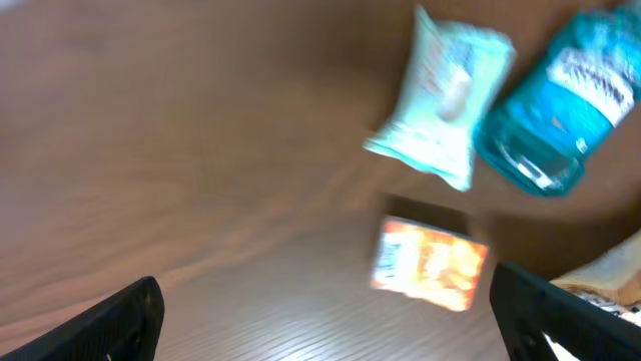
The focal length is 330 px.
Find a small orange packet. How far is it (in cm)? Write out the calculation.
Position in the image: (428, 262)
Edge pixels: (378, 250), (477, 278)
Apparent size = √((477 − 378)² + (278 − 250)²) = 103 px
Physical size ≈ 7.7 cm
Distance = focal length × physical size / apparent size = 330 × 7.7 / 103 = 24.7 cm
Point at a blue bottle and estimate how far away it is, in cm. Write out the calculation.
Position in the image: (542, 131)
Edge pixels: (539, 63), (613, 128)
Apparent size = √((613 − 539)² + (128 − 63)²) = 98 px
Physical size ≈ 7.1 cm
Distance = focal length × physical size / apparent size = 330 × 7.1 / 98 = 23.9 cm
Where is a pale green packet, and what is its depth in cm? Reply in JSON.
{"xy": [462, 59], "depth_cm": 25.4}
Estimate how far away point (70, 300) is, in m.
0.304
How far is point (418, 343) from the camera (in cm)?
27.1
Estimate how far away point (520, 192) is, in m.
0.272
